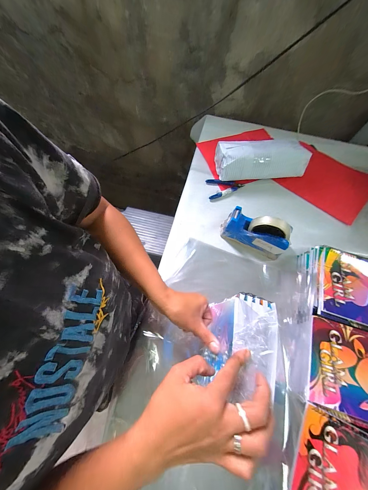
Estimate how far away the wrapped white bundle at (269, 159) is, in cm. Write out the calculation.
Edges: (214, 161), (310, 158)
True size ~ 28.8 cm
Size in the image = sqrt((310 - 214)**2 + (161 - 158)**2) = 96 px
Focal length ~ 180 px
Depth = focal length * true size / size in the image = 180 * 28.8 / 96 = 54.0 cm
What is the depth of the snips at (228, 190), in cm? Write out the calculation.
Edges: (205, 180), (244, 184)
True size ~ 12.1 cm
Size in the image = sqrt((244 - 205)**2 + (184 - 180)**2) = 39 px
Depth = focal length * true size / size in the image = 180 * 12.1 / 39 = 55.8 cm
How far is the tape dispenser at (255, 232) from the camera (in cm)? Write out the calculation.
Edges: (225, 220), (288, 247)
True size ~ 17.3 cm
Size in the image = sqrt((288 - 225)**2 + (247 - 220)**2) = 69 px
Depth = focal length * true size / size in the image = 180 * 17.3 / 69 = 45.1 cm
